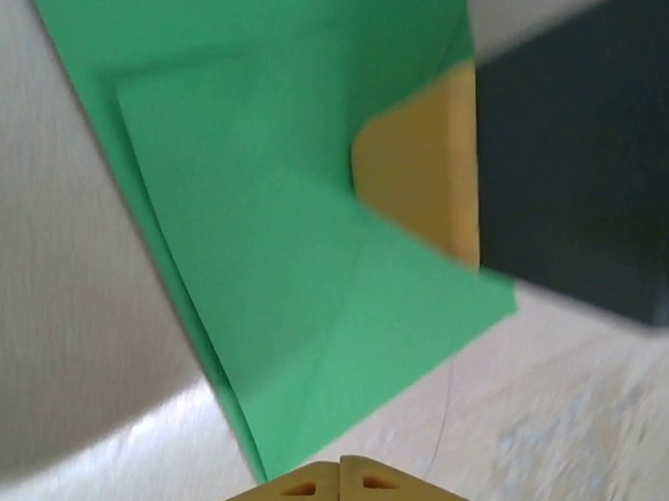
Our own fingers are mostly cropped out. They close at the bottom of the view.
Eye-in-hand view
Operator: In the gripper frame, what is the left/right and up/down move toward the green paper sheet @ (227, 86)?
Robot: left: 0.022 m, then up: 0.063 m
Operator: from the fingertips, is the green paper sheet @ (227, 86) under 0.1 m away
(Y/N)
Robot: Y
